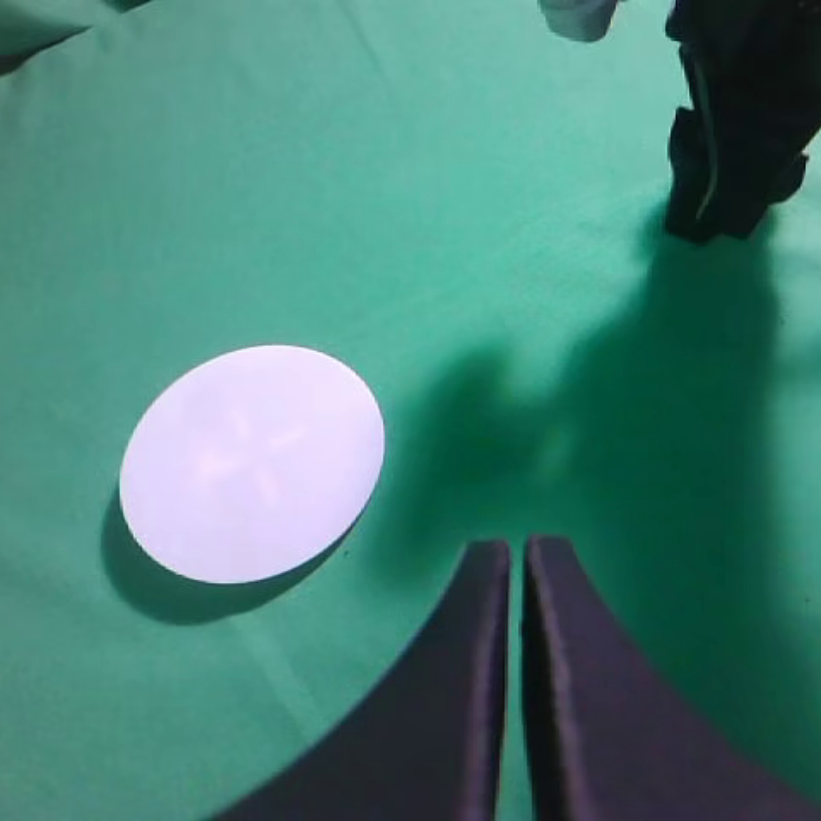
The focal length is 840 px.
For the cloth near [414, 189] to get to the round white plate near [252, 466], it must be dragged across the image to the left.
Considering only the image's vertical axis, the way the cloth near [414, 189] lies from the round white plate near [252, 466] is up.
